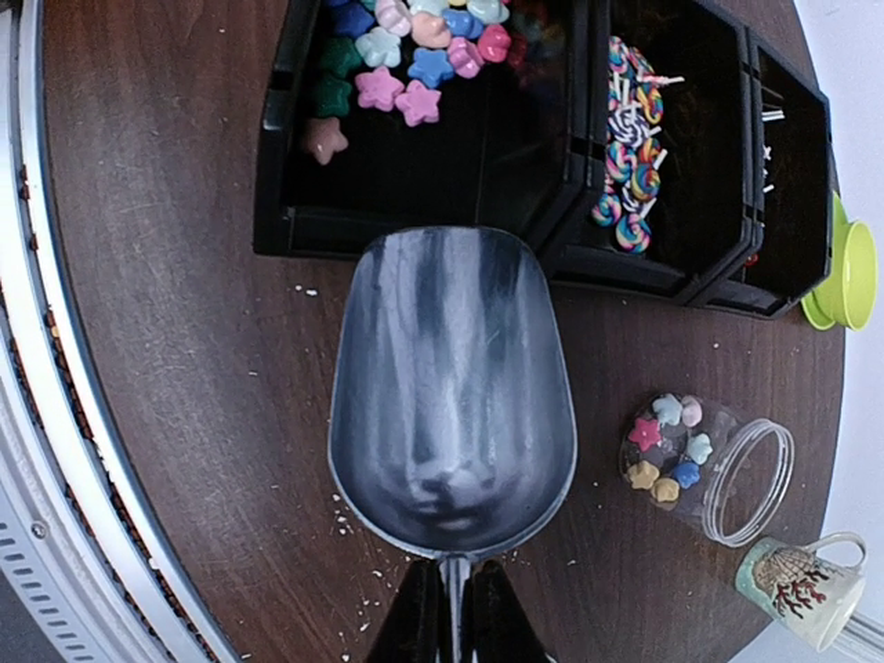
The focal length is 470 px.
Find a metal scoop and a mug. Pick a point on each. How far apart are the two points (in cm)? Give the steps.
Metal scoop: pixel (452, 438), depth ~ 10.3 cm
Mug: pixel (811, 594), depth ~ 32.1 cm
Difference across the image ~ 44.1 cm
Depth difference = 32.1 - 10.3 = 21.8 cm
Total distance = sqrt(difference across the image**2 + depth difference**2) = sqrt(44.1**2 + 21.8**2) = 49.2 cm
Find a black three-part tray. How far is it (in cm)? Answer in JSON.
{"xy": [511, 159], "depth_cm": 20.9}
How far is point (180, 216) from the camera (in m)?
0.201
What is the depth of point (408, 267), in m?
0.128
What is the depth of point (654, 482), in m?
0.282
